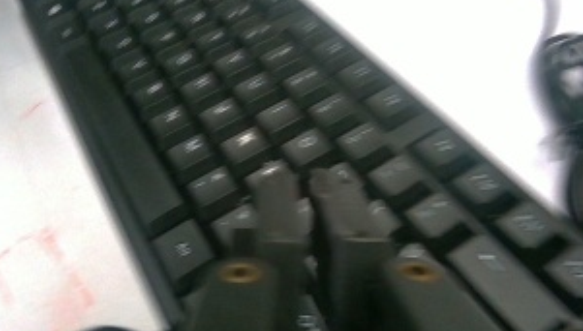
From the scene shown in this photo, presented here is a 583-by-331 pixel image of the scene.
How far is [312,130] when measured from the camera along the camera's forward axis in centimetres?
16.8

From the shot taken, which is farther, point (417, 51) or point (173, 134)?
point (417, 51)

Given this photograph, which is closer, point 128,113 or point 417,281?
point 417,281

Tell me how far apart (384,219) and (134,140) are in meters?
0.102

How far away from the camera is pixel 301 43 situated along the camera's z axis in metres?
0.198

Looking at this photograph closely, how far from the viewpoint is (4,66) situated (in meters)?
0.220

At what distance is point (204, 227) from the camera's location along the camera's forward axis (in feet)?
0.480

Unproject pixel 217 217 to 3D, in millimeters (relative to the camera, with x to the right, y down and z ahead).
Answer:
(-26, 18, 145)

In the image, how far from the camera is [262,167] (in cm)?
15.6

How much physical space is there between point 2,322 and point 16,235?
0.117 ft

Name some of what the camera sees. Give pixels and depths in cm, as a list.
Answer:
- keys [245, 146]: 16.1 cm

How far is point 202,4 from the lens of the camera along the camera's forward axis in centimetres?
21.8

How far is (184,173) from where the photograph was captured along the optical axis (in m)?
0.156

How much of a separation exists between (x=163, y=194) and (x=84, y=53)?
0.318 ft

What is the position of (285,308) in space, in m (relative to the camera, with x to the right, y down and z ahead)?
(-0.001, 0.027, 0.077)

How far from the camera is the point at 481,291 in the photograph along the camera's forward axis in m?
0.128

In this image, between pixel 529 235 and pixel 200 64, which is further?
pixel 200 64

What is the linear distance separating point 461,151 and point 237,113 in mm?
87
